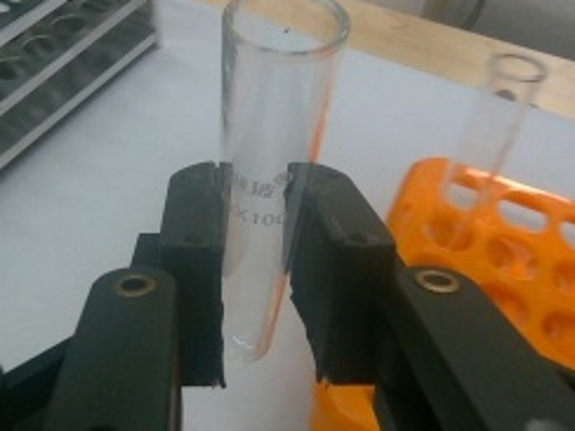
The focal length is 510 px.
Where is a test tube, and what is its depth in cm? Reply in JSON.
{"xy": [514, 71], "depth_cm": 13.8}
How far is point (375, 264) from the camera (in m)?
0.08
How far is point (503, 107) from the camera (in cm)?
14.4
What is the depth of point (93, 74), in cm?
29.8
